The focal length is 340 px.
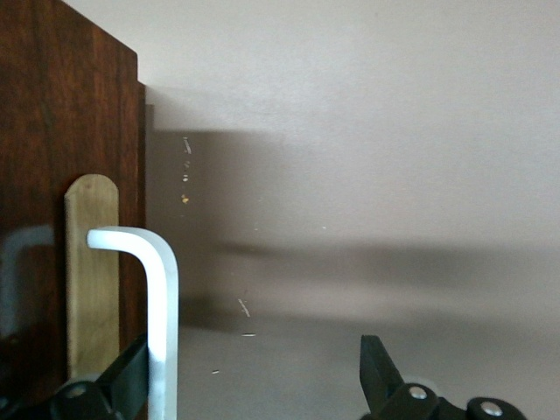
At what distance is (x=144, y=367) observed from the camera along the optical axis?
13.5 centimetres

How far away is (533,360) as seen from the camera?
25.4cm

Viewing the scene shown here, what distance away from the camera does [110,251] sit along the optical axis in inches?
6.14

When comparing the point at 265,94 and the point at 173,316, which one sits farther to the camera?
the point at 265,94

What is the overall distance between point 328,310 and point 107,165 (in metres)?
0.195

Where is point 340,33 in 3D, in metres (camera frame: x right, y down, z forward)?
(0.043, -0.134, 0.250)

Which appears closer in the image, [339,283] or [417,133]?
[417,133]

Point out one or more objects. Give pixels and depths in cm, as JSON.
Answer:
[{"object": "white bar handle", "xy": [162, 324], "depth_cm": 13.3}]

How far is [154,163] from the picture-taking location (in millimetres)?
284

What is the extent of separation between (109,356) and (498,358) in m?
0.269

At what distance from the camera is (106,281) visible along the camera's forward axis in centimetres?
15.4

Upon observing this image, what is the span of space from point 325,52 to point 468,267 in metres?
0.194

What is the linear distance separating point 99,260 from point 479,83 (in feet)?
0.867

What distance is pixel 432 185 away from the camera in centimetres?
25.2

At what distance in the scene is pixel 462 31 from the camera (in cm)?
23.7

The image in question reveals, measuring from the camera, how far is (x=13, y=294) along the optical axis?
119mm

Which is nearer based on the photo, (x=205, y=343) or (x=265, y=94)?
(x=265, y=94)

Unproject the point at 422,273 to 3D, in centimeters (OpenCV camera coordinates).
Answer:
(10.7, 4.6, 26.0)
